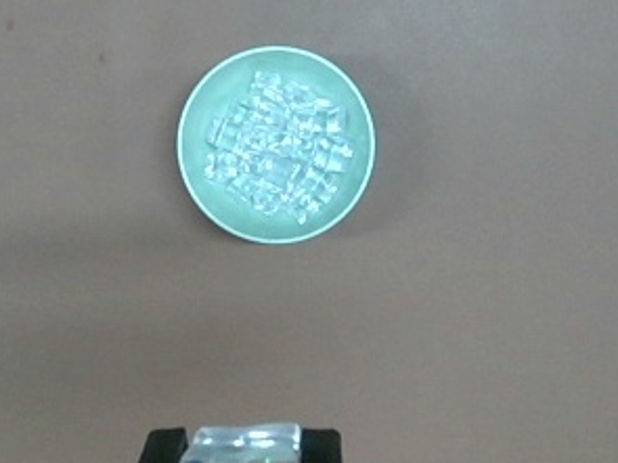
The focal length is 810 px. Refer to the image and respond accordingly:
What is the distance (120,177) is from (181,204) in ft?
0.163

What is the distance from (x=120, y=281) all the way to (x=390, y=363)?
0.215m

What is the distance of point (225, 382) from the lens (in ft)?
2.071

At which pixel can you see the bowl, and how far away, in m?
(277, 145), 0.576 m

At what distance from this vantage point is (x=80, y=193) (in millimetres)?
605

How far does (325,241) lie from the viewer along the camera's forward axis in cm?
61.3

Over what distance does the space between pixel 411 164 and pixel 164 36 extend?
0.205 metres

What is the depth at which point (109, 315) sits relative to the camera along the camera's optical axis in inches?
24.44

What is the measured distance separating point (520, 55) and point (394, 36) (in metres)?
0.094

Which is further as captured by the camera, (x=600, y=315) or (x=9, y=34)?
(x=600, y=315)

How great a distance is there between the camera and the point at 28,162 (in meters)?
0.600

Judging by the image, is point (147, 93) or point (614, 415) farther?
point (614, 415)

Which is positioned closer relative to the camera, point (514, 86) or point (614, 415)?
point (514, 86)

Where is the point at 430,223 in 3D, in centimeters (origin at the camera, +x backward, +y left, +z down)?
(-61.2, -9.1, -0.7)

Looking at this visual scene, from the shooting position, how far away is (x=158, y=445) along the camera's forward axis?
15.3 centimetres

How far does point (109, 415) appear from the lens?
635mm

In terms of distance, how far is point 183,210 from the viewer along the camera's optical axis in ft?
1.994

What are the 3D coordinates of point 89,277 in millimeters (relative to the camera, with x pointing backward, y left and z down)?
(-616, 167, 34)
